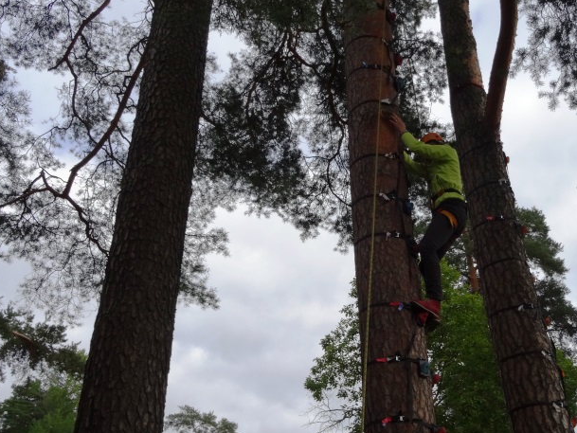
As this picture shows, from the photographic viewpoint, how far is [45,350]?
9839 millimetres

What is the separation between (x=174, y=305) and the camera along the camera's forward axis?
12.5 ft

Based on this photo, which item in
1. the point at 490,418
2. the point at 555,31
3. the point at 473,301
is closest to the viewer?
the point at 555,31

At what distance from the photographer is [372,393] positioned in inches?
121

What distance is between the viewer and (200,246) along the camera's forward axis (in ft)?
28.0

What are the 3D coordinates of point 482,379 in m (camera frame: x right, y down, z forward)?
(3.90, 3.28, 11.08)

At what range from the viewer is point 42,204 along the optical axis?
8010 mm

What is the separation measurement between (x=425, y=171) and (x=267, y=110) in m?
3.37

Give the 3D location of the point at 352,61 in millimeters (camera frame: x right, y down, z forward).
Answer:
(504, -1201, 4426)

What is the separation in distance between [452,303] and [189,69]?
9.52 meters

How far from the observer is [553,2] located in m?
5.38

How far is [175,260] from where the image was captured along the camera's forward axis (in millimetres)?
3938

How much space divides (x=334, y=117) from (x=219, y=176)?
68.1 inches

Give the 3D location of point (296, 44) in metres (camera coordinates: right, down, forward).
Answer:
(0.10, -2.02, 6.79)

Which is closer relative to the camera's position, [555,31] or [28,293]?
[555,31]

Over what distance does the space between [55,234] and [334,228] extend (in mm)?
3731

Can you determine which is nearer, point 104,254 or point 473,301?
point 104,254

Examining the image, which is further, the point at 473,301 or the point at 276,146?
the point at 473,301

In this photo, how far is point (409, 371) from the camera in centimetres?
304

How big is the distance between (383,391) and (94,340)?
173 centimetres

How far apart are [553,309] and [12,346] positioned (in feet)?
48.6

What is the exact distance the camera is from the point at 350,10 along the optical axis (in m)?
4.38

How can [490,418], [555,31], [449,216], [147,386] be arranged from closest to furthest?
[147,386] < [449,216] < [555,31] < [490,418]
